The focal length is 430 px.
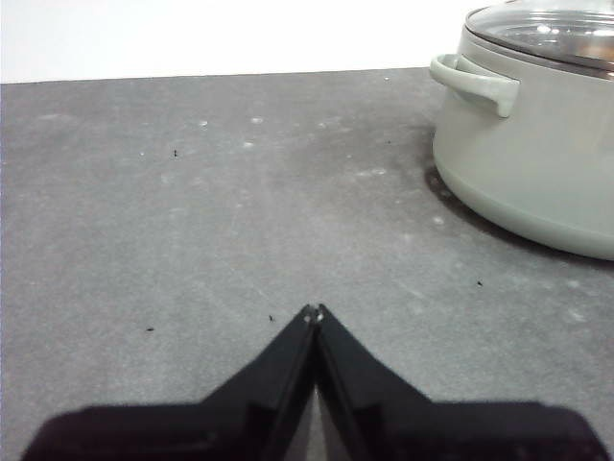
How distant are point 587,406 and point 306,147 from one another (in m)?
0.348

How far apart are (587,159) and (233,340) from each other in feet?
0.792

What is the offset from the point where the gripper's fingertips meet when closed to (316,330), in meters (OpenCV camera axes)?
(0.001, -0.001, -0.022)

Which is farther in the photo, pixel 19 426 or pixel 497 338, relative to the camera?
pixel 497 338

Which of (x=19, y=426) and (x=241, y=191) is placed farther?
(x=241, y=191)

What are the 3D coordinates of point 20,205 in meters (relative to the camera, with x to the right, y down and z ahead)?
(-0.250, -0.022, 0.372)

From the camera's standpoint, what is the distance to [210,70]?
0.697 metres

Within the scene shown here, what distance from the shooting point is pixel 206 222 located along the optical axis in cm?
35.6

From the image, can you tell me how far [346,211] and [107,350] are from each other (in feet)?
0.687

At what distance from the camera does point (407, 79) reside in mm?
690

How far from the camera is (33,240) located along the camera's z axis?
13.07 inches

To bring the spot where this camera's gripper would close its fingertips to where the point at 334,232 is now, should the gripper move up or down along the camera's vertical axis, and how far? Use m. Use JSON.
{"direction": "up", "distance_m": 0.025}

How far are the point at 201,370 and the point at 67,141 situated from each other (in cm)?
35.9

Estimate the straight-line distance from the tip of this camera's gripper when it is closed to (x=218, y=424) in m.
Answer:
0.080

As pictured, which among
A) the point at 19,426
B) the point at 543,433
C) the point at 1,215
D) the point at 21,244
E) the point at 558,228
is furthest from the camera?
the point at 1,215

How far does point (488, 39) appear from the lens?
0.993 ft

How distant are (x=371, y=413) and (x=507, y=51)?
0.290m

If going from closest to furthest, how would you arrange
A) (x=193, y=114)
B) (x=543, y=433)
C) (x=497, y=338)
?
1. (x=543, y=433)
2. (x=497, y=338)
3. (x=193, y=114)

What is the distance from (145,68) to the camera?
2.221ft

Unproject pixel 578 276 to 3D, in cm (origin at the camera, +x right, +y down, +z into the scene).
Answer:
(18.7, 3.2, 31.0)

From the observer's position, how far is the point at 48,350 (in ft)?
0.821

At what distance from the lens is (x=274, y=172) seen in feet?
1.411

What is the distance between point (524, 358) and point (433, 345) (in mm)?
51

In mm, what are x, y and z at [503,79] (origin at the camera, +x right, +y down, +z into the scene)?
(122, -98, 282)

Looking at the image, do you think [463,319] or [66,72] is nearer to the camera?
[463,319]

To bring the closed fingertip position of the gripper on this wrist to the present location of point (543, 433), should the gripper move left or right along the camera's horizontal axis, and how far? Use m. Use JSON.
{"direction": "right", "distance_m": 0.028}

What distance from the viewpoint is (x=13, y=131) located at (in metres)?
0.499
